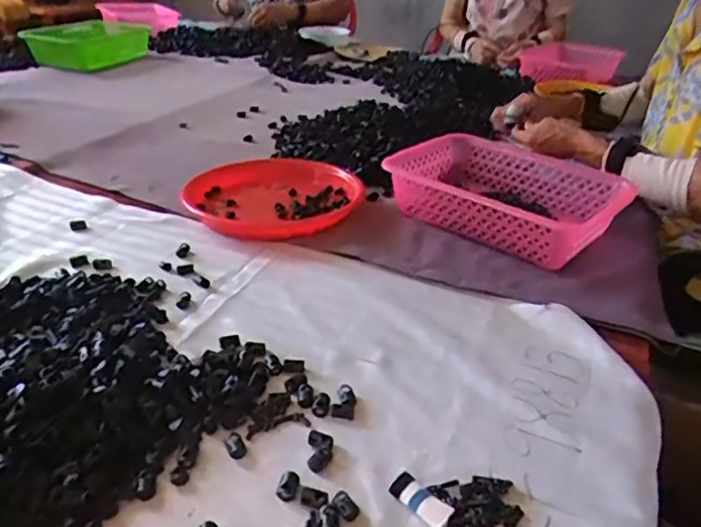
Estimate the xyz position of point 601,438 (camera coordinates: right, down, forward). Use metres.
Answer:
(0.199, 0.139, 0.479)

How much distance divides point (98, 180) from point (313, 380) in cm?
55.2

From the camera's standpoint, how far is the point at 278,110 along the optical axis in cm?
114.1

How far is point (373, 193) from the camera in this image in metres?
0.840

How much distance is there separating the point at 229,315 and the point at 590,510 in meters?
0.369

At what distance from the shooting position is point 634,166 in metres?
0.658

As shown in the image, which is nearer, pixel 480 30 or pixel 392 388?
pixel 392 388

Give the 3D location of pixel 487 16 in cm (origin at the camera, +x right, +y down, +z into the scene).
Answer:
(28.3, -50.8, 122.8)

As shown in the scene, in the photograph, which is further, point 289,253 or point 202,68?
point 202,68

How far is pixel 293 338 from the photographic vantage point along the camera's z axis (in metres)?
0.591

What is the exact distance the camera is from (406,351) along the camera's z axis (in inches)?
22.41

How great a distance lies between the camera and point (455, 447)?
0.480 metres

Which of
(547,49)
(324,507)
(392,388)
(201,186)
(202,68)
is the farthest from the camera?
(202,68)

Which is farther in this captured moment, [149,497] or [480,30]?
[480,30]

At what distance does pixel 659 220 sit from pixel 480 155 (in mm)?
231

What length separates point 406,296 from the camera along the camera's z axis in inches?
25.42

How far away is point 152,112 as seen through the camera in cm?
111.7

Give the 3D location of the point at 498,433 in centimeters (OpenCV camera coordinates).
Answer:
(12.1, 13.8, 49.3)

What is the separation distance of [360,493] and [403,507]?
33 mm

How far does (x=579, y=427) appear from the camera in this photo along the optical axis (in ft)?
1.606

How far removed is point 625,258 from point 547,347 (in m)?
0.140

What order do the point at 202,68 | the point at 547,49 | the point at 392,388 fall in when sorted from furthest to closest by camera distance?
the point at 202,68 → the point at 547,49 → the point at 392,388

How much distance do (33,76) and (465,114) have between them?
2.770ft
